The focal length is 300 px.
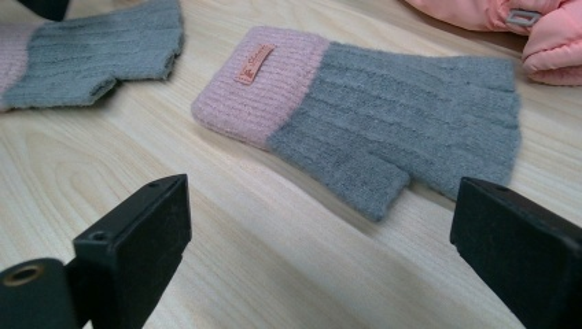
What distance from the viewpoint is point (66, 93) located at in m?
0.187

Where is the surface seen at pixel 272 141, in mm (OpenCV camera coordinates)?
(-9, -11, 149)

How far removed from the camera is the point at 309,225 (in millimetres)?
136

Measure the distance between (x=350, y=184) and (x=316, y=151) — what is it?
2.3 centimetres

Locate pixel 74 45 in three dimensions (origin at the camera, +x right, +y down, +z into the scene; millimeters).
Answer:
(-157, -86, 215)

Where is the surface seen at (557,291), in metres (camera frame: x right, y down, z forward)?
(0.053, 0.025, 0.059)

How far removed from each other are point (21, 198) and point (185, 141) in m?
0.093

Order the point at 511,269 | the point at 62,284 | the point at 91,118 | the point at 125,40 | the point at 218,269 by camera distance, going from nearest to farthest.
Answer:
the point at 62,284 → the point at 511,269 → the point at 218,269 → the point at 91,118 → the point at 125,40

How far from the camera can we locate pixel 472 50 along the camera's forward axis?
0.587ft

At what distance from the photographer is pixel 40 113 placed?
193mm

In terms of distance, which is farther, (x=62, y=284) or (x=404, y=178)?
(x=404, y=178)

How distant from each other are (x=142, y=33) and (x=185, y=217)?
18.3 centimetres

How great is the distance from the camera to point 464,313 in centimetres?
11.1

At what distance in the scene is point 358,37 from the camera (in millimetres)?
196

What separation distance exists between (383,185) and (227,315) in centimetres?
8.6

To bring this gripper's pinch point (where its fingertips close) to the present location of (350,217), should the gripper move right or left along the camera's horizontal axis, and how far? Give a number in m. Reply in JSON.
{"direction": "right", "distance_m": 0.019}

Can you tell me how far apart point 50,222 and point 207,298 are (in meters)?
0.096

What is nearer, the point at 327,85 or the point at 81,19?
the point at 327,85

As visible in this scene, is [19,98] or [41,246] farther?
[19,98]

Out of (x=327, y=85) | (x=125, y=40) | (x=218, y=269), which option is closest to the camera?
(x=218, y=269)

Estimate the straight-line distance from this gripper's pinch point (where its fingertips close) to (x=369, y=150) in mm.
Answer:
43

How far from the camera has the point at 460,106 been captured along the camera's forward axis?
14.9cm

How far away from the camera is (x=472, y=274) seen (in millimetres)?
118

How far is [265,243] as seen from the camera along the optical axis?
134 mm

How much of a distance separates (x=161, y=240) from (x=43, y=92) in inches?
7.42

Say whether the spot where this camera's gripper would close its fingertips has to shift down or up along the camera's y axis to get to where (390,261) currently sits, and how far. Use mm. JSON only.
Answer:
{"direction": "down", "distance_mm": 34}

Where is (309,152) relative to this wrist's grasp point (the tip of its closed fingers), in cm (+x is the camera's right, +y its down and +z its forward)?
(0.0, -1.2, 3.1)
